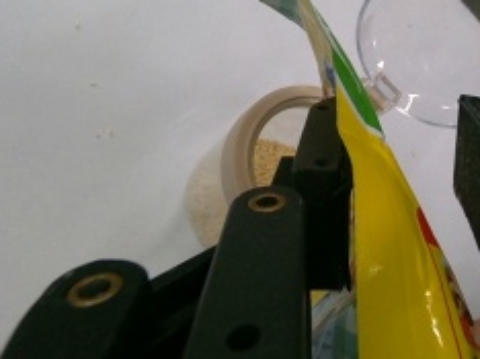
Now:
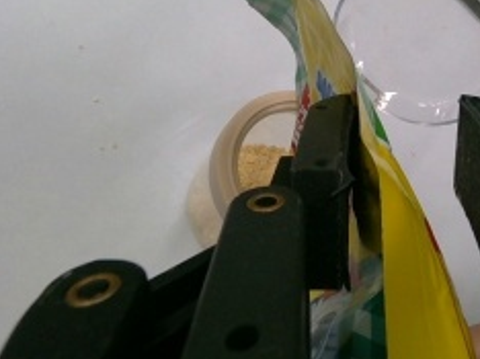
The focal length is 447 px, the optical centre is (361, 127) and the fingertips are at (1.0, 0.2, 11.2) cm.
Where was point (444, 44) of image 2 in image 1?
[467, 45]
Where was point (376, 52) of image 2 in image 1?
[399, 51]
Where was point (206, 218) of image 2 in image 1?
[208, 213]
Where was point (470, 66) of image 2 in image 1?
out of view
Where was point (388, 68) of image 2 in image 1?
[411, 68]
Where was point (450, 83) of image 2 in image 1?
[472, 85]
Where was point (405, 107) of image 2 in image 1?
[427, 109]
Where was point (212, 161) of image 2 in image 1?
[224, 153]
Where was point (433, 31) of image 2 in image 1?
[457, 32]
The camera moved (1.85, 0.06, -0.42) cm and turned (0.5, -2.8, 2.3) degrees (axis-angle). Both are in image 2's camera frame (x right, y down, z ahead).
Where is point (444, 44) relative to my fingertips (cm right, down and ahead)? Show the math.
Same point in image 1: (467, 45)
Lens distortion: small
Corrected for the turn = (467, 45) rotated by (-0.5, 2.8, -2.3) degrees = (487, 43)
Disparity in x = 487 - 444 = 43 px
Pixels from centre = 487 - 361 = 126 px
Depth = (focal length * move right - pixels from centre * move ahead) / disparity = (447 * 1.85 - 126 * (-0.42)) / 43 = (826.95 - (-52.92)) / 43 = 879.87 / 43 = 20.5 cm
Right of the camera = (x - centre x) * depth / focal length = (444 - 361) * 20.5 / 447 = 3.8 cm
Down from the camera = (y - centre y) * depth / focal length = (44 - 127) * 20.5 / 447 = -3.8 cm
Offset = (right, down, depth) - fingertips = (3.8, -3.8, 20.5) - (1.0, 0.2, 11.2) = (2.8, -4.0, 9.3) cm
Would closing now pinch that exact spot? no
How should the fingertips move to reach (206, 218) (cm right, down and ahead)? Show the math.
Same point in image 1: (208, 213)
Lens distortion: small
Corrected for the turn = (208, 213) rotated by (-0.5, 2.8, -2.3) degrees = (235, 221)
Disparity in x = 235 - 206 = 29 px
Pixels from centre = 235 - 361 = -126 px
Depth = (focal length * move right - pixels from centre * move ahead) / disparity = (447 * 1.85 - (-126) * (-0.42)) / 29 = (826.95 - 52.92) / 29 = 774.03 / 29 = 26.7 cm
Right of the camera = (x - centre x) * depth / focal length = (206 - 361) * 26.7 / 447 = -9.3 cm
Down from the camera = (y - centre y) * depth / focal length = (218 - 127) * 26.7 / 447 = 5.4 cm
Offset = (right, down, depth) - fingertips = (-9.3, 5.4, 26.7) - (1.0, 0.2, 11.2) = (-10.3, 5.2, 15.5) cm
Would closing now pinch that exact spot? no
